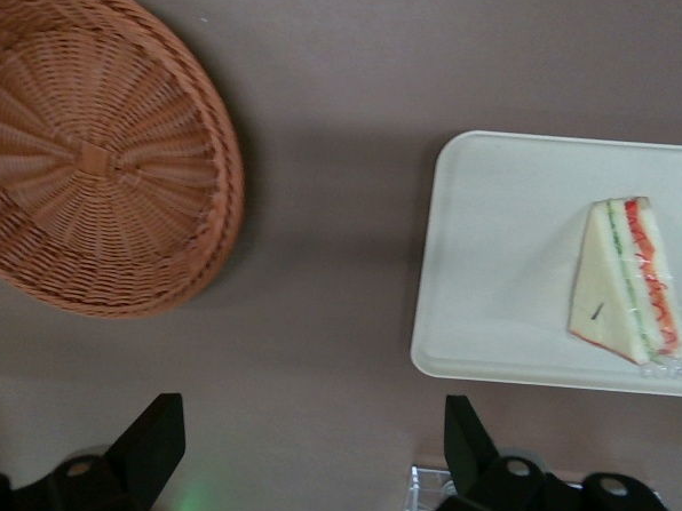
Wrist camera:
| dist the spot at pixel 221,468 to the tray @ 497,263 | 44.3cm |
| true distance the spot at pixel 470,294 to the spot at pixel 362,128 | 20.0cm |
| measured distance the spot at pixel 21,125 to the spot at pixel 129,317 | 20.0cm |
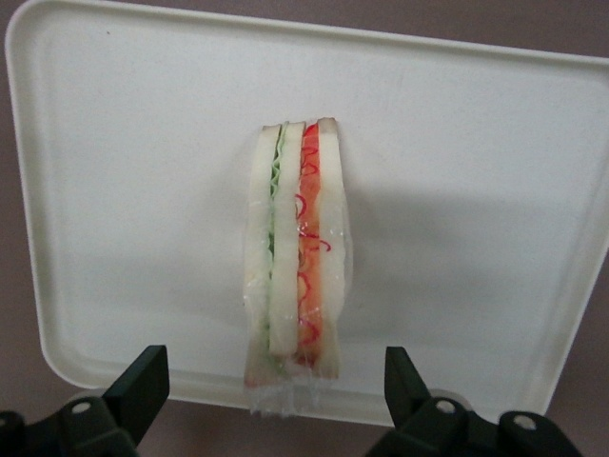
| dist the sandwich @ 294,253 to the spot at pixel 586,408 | 27.0cm |
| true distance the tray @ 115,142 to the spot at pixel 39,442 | 18.9cm |
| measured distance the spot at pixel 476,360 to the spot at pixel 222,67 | 26.7cm |
